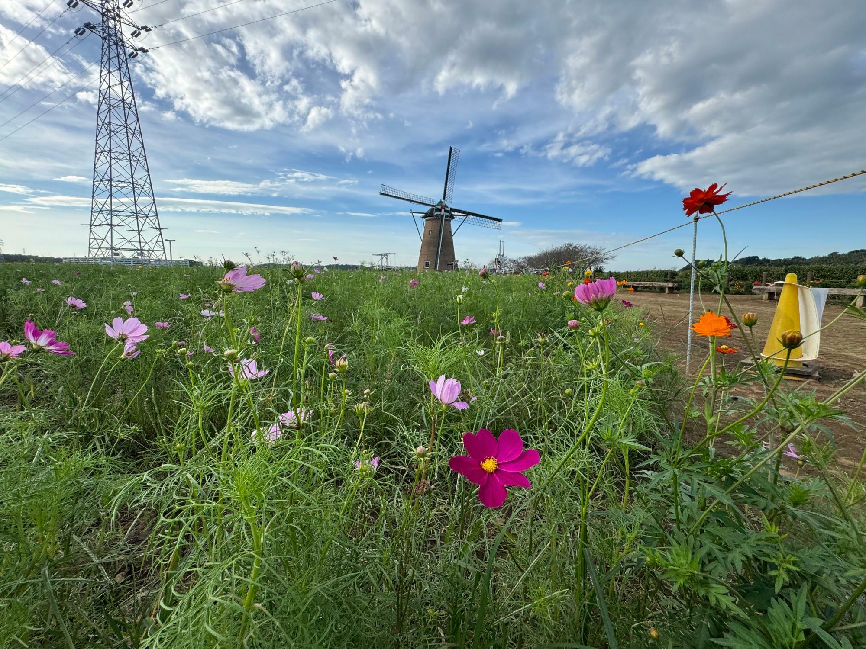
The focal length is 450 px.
Of the surface at (83, 508) and the surface at (492, 453), the camera is farther from the surface at (83, 508).
Measured point to point, the magenta cosmos flower @ (494, 464) and the surface at (492, 453) are 1.0 cm apart.
The scene depth at the magenta cosmos flower @ (494, 464) is 38.6 cm.
The photo places the surface at (11, 534) at a depth of 40.6 cm.
The surface at (10, 555) sits 39.4 cm from the camera.
